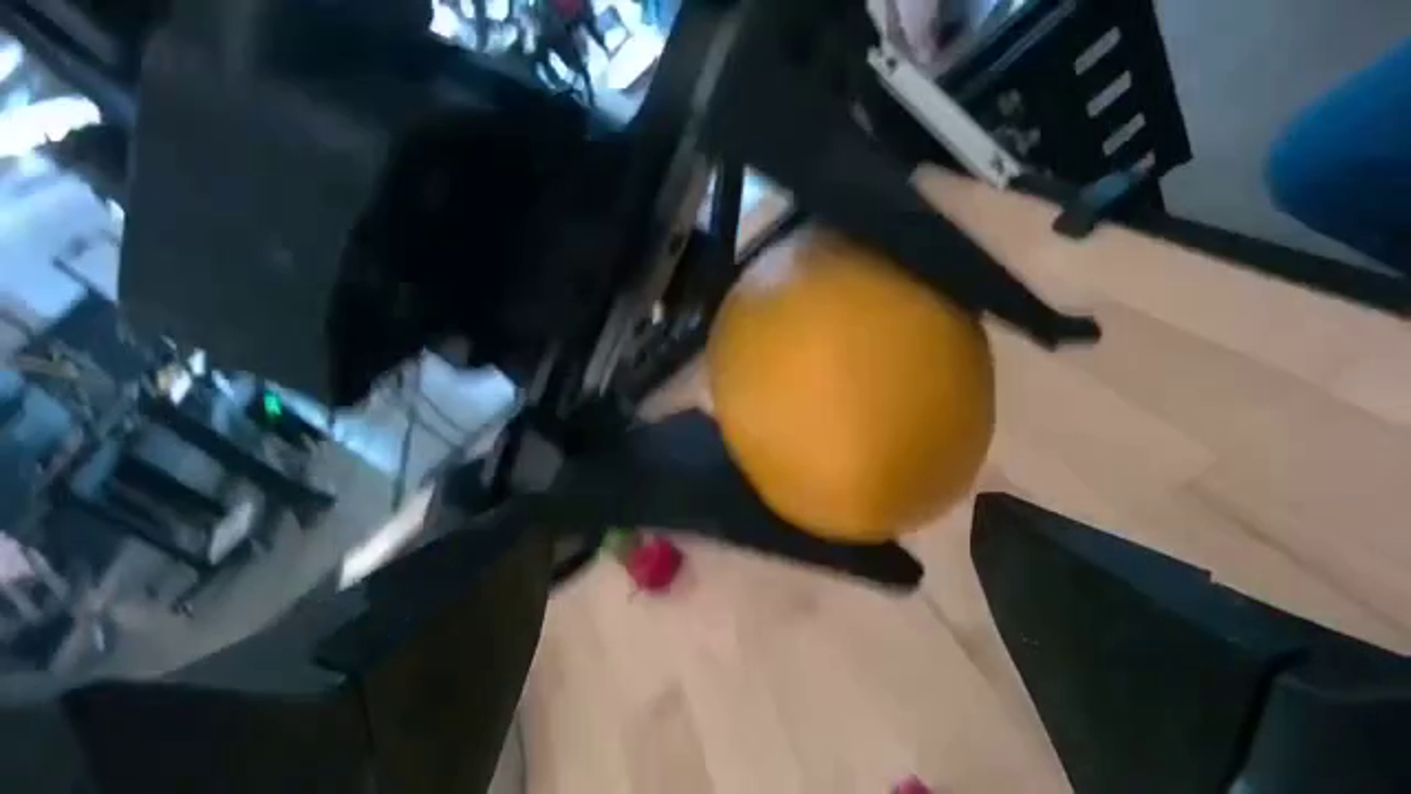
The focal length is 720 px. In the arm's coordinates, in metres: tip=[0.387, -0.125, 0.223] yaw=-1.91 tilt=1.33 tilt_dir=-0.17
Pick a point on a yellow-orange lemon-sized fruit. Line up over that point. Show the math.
Yellow-orange lemon-sized fruit: at (849, 395)
Spot straight below the gripper: below the image
Offset right in the image ≈ 0.016 m
Offset up in the image ≈ 0.021 m
Image right, in the arm's axes = (cos(yaw), sin(yaw)) = (cos(-1.91), sin(-1.91)) = (-0.333, -0.943)
Image up, in the arm's axes = (-sin(yaw), cos(yaw)) = (0.943, -0.333)
Move = offset right · image right + offset up · image up = 0.016 · (-0.333, -0.943) + 0.021 · (0.943, -0.333) = (0.014, -0.022) m
Goal = tip + move = (0.387, -0.125) + (0.014, -0.022) = (0.401, -0.147) m
Length of the move = √(0.014² + (-0.022)²) = 0.026 m
Already lined up (within 0.02 m)? 0.026 ≥ 0.02, so no
